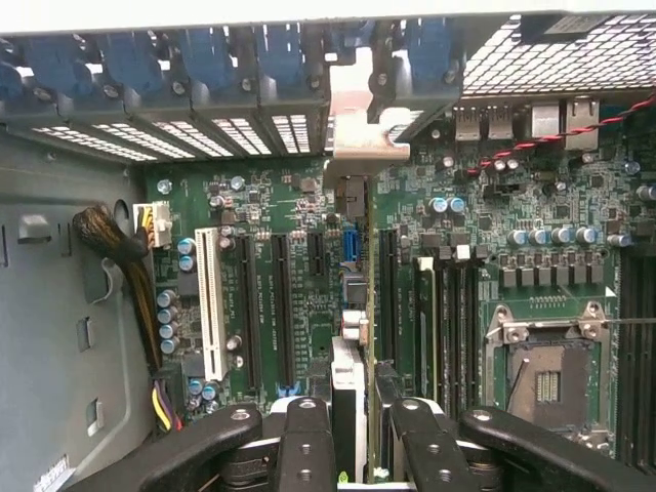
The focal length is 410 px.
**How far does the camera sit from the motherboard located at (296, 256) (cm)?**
23.4 centimetres.

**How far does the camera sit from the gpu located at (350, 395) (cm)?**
12.5 centimetres.

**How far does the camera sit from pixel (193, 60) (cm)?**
10.9 centimetres.

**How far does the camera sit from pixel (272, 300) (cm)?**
23.5 centimetres.

